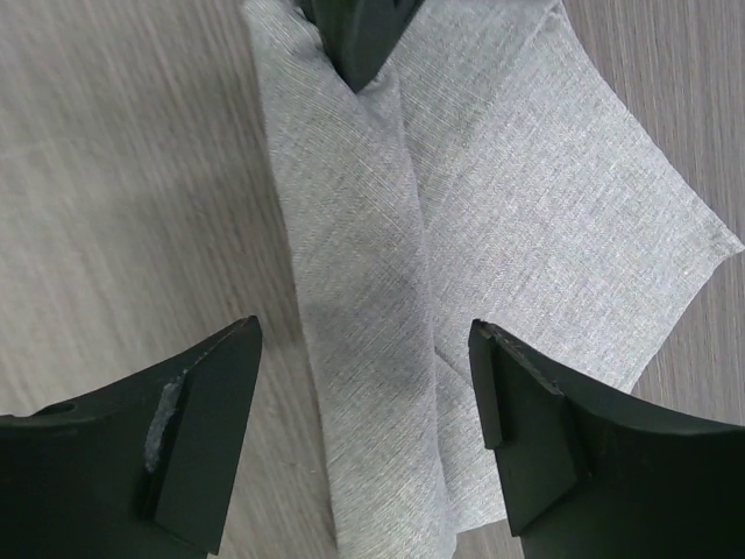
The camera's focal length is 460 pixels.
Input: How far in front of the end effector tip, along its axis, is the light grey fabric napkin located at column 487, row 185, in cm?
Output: Approximately 8.4 cm.
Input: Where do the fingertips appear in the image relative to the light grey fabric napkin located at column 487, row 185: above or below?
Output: In the image, the fingertips are below the light grey fabric napkin located at column 487, row 185.
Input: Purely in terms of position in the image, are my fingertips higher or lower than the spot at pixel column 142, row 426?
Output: The fingertips are higher in the image.
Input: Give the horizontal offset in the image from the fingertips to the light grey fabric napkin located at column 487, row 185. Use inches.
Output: Just about 2.1 in to the right.
